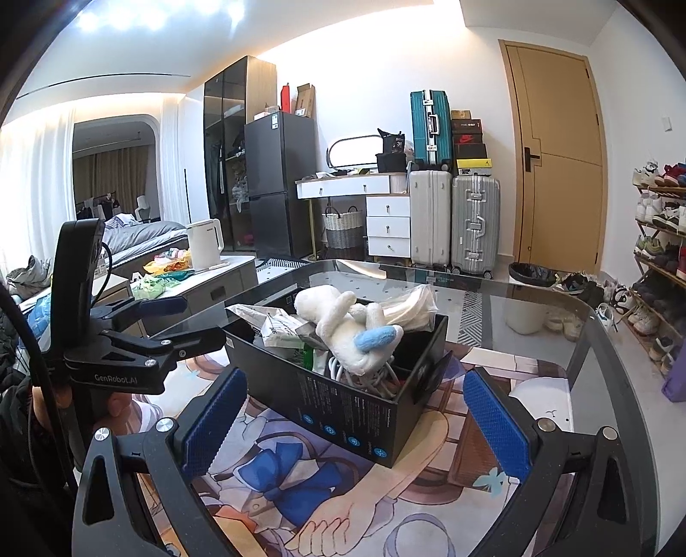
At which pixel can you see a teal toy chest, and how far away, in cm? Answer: I don't see the teal toy chest anywhere in the frame.
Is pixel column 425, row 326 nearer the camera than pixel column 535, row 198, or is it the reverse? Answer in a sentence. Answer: Out of pixel column 425, row 326 and pixel column 535, row 198, closest to the camera is pixel column 425, row 326.
